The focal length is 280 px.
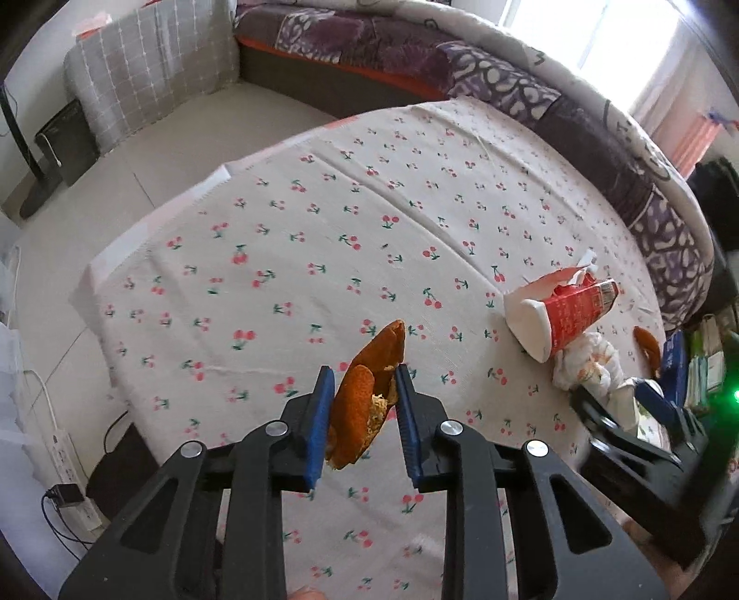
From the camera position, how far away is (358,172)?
25.6cm

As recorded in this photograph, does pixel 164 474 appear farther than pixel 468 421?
No

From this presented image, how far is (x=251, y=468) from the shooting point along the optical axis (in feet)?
0.19

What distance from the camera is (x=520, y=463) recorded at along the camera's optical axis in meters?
0.06

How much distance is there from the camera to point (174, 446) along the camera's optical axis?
0.460 feet

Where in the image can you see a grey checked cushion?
(153, 69)

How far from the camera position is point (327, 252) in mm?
214

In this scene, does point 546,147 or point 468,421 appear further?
point 546,147

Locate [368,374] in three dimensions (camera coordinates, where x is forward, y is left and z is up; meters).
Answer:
(0.108, -0.002, -0.026)

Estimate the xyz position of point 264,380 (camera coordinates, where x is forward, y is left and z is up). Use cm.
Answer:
(17.0, 6.3, -4.7)

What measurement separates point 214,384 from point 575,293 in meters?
0.26

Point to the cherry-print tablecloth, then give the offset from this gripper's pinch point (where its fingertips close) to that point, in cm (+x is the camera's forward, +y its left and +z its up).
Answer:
[323,221], offset (9.5, 3.4, 10.4)

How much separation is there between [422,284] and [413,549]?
7.62 inches

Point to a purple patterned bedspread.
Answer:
(462,69)

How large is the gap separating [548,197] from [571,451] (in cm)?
29.5

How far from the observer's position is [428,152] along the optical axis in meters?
0.29

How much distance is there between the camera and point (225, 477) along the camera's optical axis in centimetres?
6.0

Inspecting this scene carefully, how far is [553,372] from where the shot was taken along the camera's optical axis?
0.20m

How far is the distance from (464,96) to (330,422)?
0.59 meters

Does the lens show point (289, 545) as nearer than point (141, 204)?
Yes
